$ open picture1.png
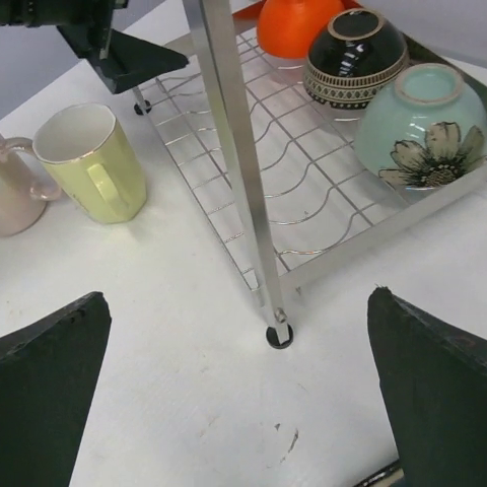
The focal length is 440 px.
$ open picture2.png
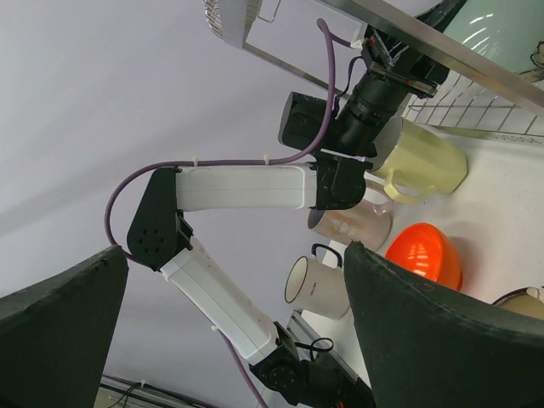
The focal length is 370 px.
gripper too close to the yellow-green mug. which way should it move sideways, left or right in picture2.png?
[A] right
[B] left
B

